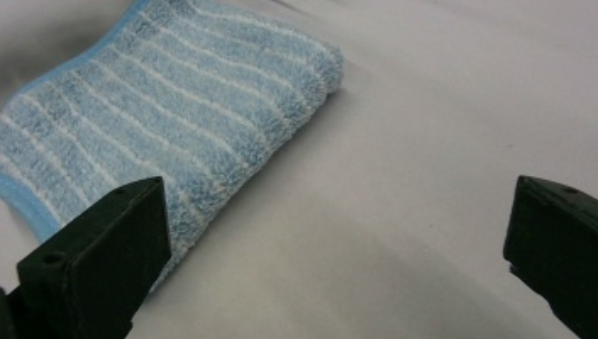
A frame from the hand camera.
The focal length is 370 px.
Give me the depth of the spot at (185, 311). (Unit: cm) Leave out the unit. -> 14.1
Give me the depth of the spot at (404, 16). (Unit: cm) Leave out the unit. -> 21.9
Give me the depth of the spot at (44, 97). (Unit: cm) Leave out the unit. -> 19.1
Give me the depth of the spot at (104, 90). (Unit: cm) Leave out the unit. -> 19.6
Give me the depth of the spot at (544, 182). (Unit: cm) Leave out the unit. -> 8.1
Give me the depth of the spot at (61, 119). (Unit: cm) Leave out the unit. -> 18.7
